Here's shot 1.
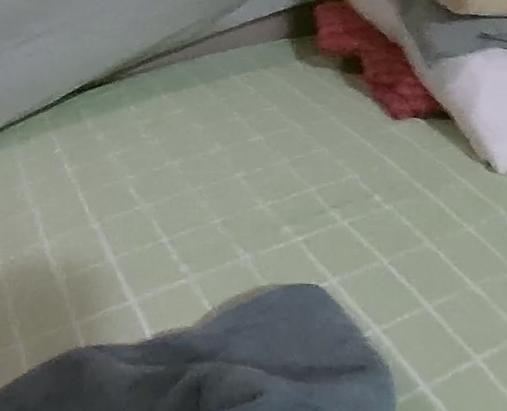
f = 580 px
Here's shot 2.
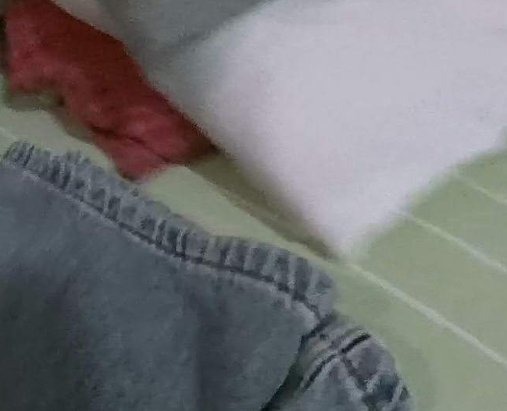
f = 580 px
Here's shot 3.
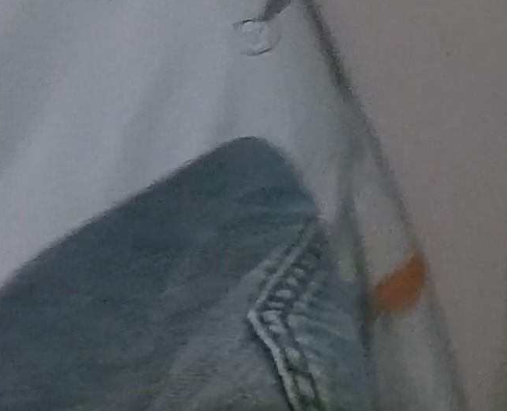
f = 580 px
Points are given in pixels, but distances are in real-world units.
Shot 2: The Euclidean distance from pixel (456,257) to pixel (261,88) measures 106 mm.
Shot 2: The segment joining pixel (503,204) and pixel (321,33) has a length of 112 mm.
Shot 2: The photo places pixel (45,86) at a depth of 353 mm.
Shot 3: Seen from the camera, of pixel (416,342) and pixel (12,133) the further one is pixel (416,342).
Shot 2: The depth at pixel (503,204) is 253 mm.
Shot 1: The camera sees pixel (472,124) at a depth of 481 mm.
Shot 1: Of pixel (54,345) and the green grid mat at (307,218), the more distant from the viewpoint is the green grid mat at (307,218).
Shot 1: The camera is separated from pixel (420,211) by 427 mm.
